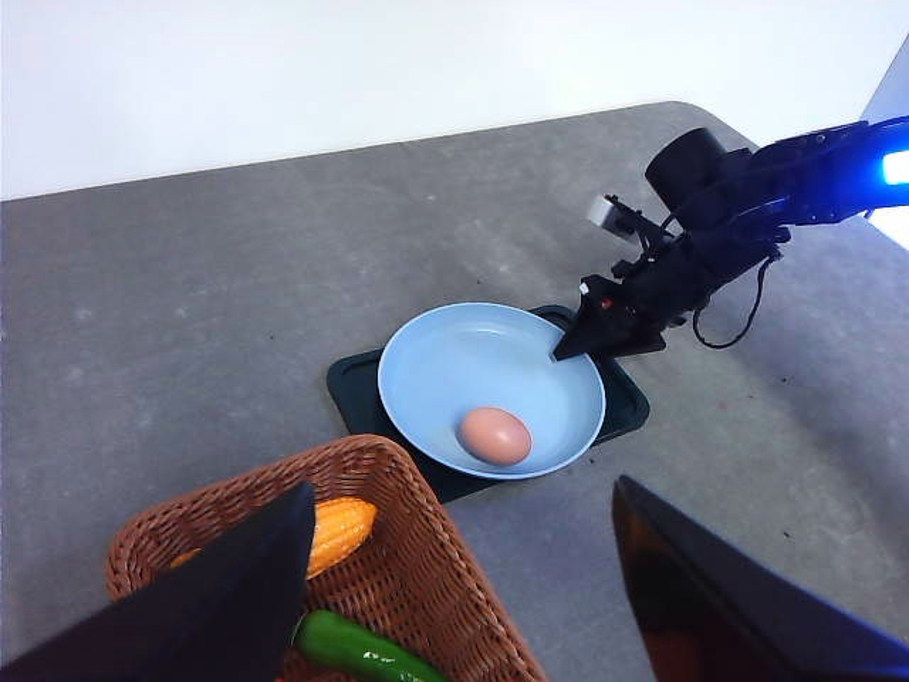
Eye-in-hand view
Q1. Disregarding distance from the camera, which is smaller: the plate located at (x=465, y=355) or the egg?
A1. the egg

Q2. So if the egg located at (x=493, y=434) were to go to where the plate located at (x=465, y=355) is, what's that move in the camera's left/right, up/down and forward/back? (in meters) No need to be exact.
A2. left 0.02 meters, then up 0.06 meters, then forward 0.10 meters

